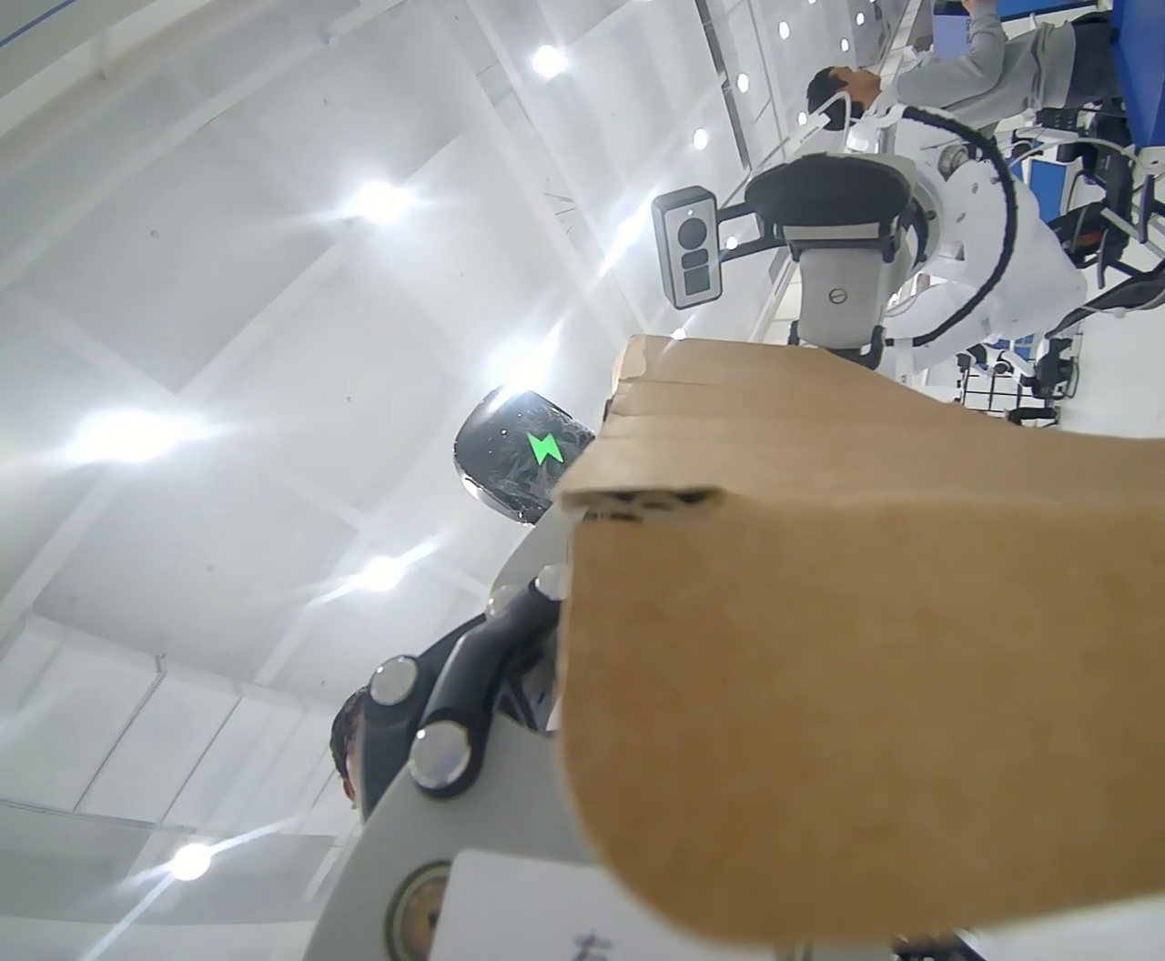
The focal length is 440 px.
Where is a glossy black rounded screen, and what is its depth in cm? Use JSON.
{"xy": [491, 464], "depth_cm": 55.0}
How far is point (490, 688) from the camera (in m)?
0.068
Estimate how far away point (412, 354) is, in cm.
358.3
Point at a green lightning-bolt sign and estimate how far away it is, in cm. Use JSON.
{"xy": [543, 450], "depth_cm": 55.7}
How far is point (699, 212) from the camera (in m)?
0.252
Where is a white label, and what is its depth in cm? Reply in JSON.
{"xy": [510, 910], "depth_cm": 4.3}
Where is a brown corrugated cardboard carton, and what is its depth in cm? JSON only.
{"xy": [818, 653], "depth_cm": 5.1}
